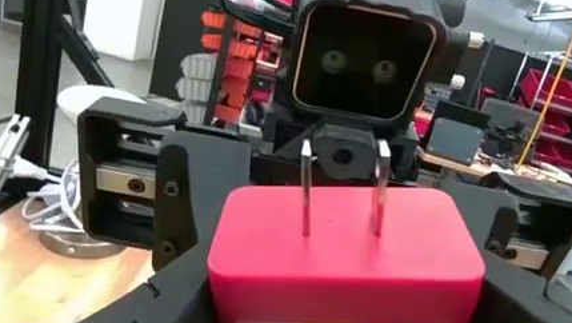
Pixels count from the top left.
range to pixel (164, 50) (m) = 3.97
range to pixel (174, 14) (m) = 3.92
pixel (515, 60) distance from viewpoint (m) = 4.77
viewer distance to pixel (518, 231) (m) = 0.16
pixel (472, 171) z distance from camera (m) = 2.09
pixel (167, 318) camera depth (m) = 0.06
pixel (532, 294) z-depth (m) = 0.07
